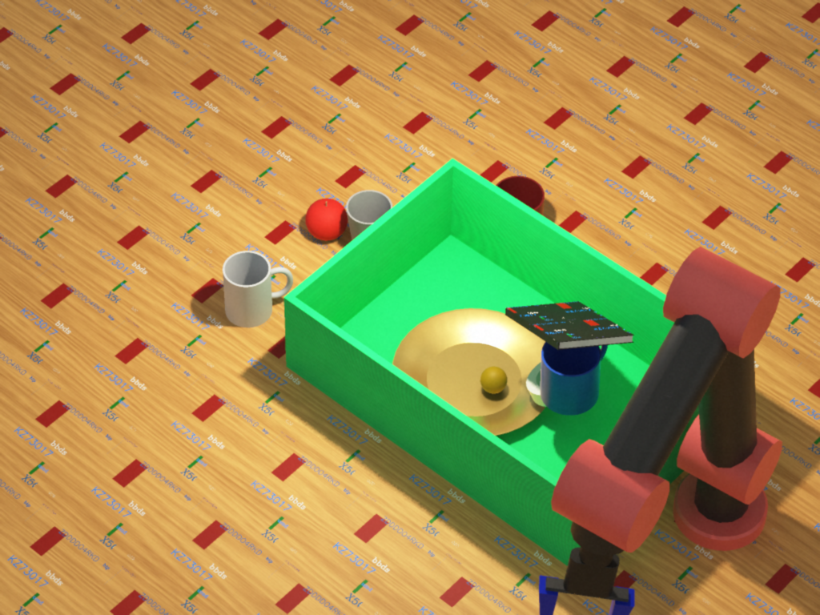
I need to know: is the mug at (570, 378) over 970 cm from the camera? No.
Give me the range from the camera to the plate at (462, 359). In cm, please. Somewhere near 421 cm.
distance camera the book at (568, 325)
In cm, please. 401 cm or so.
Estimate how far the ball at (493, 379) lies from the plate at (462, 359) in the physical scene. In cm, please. Best guess: 9 cm.
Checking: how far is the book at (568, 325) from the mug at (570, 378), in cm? ~9 cm
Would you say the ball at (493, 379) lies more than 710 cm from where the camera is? No.
